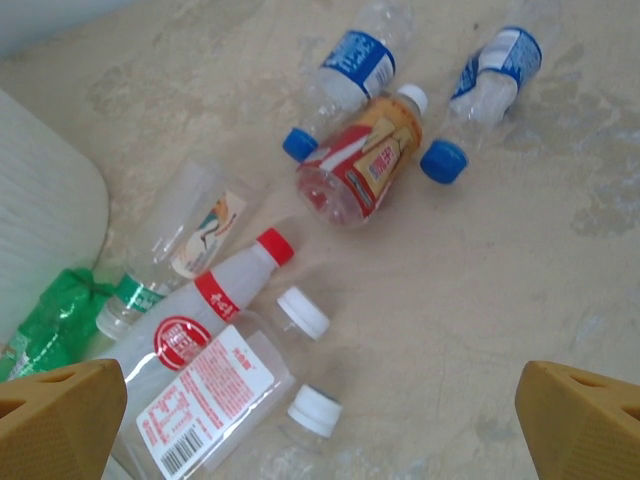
Q: If the image's left-right axis were reversed, which side of the crushed green bottle at (45, 320) would the red-and-orange-labelled bottle at (365, 165) be on: right or left?
A: left
Q: From the camera's perspective, if the gripper moves sideways to knock the crushed green bottle at (45, 320) aside, is the gripper side closest to the crushed green bottle at (45, 320) its right or left?
A: left
Q: If you cropped rows off the bottom of the photo one at a time, which of the crushed green bottle at (45, 320) or the red cap at (275, 247) would disappear first?
A: the crushed green bottle
